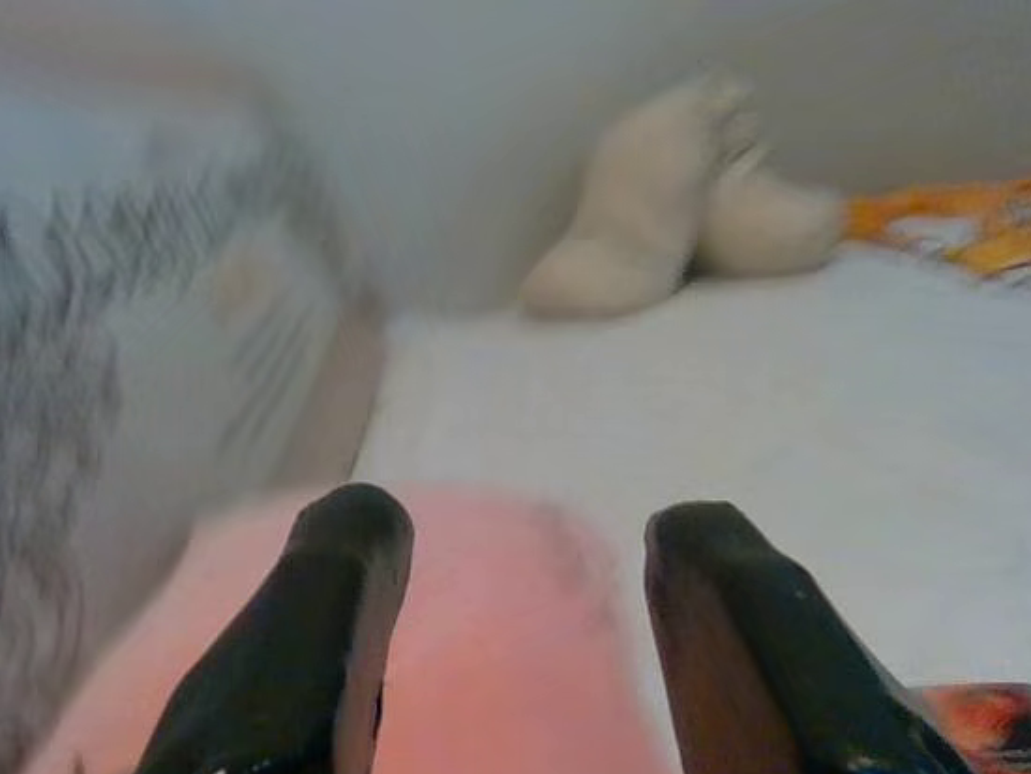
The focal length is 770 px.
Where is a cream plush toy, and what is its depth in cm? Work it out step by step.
Location: (679, 188)
Endpoints: (647, 104), (686, 269)
Span in pixels = sqrt((686 - 647)**2 + (269 - 104)**2) = 170 px
Actual span ~ 23.5 cm
Distance from the camera = focal length * actual span / span in pixels = 770 * 23.5 / 170 = 106.4 cm
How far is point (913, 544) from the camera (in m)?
0.49
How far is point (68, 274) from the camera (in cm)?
45.5
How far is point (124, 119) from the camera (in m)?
0.59
